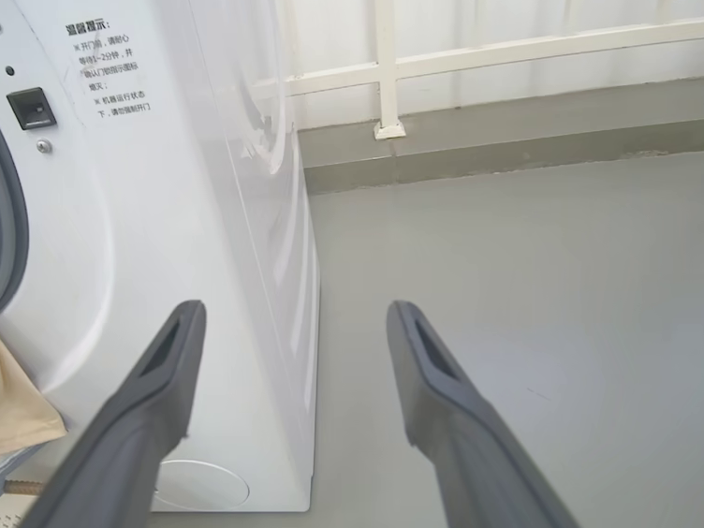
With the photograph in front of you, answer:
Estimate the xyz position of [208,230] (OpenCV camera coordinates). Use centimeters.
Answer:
(-8.4, -1.9, 26.5)

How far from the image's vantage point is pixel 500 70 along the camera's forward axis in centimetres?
108.5

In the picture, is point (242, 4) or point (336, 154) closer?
point (242, 4)

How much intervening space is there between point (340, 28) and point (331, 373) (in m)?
0.69

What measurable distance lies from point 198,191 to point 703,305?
28.04 inches

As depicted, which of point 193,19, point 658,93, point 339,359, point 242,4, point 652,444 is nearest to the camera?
point 193,19

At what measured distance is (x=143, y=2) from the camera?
7.51 inches

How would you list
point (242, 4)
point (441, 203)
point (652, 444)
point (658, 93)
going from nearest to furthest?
point (242, 4) < point (652, 444) < point (441, 203) < point (658, 93)

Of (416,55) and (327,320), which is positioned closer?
(327,320)

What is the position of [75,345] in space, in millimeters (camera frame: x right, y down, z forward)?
(-213, 65, 333)

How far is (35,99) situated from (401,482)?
1.637 ft

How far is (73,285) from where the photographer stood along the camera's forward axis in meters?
0.31

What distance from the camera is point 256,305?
12.84 inches

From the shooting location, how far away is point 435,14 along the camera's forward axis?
0.93 metres

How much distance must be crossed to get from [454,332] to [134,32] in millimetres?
584

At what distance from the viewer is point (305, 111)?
41.73 inches

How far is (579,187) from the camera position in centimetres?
94.6

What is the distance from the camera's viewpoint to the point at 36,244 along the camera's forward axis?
29.0 centimetres

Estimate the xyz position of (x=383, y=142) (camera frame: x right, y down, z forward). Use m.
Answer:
(0.074, -0.272, 1.043)

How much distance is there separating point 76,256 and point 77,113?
11.6cm

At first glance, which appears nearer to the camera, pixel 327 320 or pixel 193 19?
pixel 193 19

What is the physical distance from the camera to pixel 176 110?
0.22 m

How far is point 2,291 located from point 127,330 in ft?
0.35
